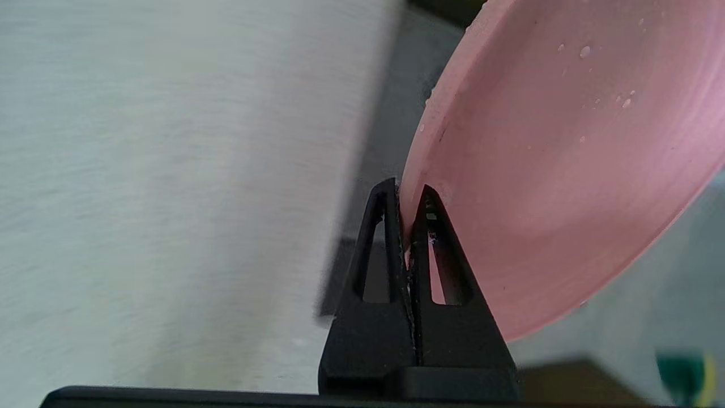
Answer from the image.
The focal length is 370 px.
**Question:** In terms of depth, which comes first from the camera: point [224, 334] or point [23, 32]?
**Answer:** I'd say point [23, 32].

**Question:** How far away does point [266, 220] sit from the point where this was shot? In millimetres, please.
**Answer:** Close to 360 mm.

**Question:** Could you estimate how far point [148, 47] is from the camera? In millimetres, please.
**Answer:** It's about 268 mm away.

